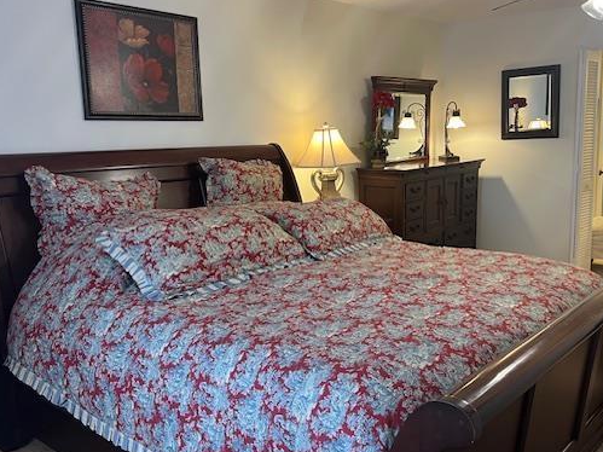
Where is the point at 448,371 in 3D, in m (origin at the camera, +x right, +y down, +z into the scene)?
(0.40, 0.40, 1.58)

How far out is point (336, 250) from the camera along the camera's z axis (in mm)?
3016

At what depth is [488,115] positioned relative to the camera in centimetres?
548

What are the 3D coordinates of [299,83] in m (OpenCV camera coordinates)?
(-0.02, -1.00, 4.16)

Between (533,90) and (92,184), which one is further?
(533,90)

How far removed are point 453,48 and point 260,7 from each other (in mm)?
2455

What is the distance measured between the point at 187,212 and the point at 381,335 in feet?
4.03

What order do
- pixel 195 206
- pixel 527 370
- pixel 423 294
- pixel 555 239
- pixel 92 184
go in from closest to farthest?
1. pixel 527 370
2. pixel 423 294
3. pixel 92 184
4. pixel 195 206
5. pixel 555 239

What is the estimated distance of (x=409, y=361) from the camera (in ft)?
5.21

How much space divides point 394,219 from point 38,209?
255 cm

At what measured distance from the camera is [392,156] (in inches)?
191

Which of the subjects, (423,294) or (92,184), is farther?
(92,184)

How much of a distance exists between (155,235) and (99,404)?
682mm

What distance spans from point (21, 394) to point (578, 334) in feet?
7.61

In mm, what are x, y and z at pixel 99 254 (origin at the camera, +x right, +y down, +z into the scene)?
(-819, 116, 2419)

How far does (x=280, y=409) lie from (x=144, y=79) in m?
2.33

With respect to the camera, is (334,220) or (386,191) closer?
(334,220)

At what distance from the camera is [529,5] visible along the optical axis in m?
4.78

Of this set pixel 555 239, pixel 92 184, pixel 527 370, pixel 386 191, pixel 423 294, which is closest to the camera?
pixel 527 370

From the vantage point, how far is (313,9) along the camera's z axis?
4.19 metres

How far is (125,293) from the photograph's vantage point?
2314 millimetres

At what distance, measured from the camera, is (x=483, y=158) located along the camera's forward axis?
219 inches

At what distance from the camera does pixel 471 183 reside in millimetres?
5289
